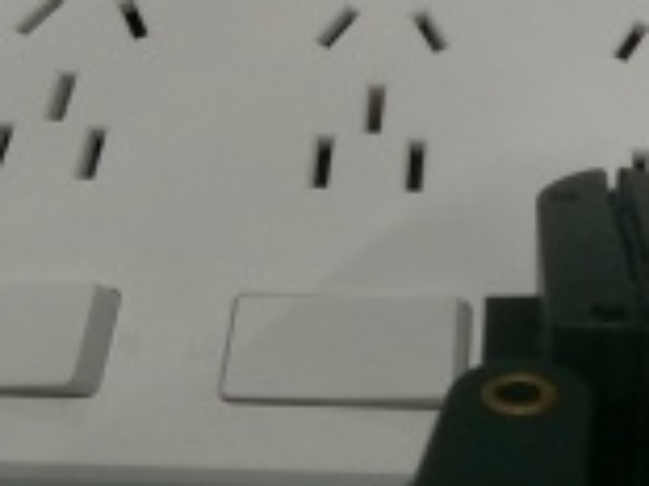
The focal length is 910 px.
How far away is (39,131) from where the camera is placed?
0.440ft

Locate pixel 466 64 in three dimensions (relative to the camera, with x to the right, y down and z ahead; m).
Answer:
(0.021, -0.026, 0.131)

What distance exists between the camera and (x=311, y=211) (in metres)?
0.123

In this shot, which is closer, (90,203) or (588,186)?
(588,186)

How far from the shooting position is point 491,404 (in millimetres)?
72

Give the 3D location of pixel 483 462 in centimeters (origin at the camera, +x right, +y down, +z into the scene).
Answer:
(1.1, 1.6, 6.5)

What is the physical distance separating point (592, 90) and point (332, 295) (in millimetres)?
48

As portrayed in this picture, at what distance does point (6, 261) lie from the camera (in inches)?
4.96

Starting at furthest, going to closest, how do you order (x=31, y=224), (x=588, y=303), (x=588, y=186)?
(x=31, y=224), (x=588, y=186), (x=588, y=303)

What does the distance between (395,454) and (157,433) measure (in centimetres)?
2.8

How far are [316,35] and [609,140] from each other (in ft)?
0.150

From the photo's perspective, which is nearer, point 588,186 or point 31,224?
point 588,186

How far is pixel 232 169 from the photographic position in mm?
128

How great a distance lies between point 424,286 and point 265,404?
24mm

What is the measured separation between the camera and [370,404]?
111mm

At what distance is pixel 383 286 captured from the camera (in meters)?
0.118

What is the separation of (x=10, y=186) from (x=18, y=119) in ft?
0.035

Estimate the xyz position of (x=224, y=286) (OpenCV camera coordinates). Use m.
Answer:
(-0.012, 0.005, 0.120)

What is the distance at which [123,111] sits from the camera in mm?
134

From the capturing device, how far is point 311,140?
12.8cm

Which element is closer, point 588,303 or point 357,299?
point 588,303

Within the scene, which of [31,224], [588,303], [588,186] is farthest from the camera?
[31,224]
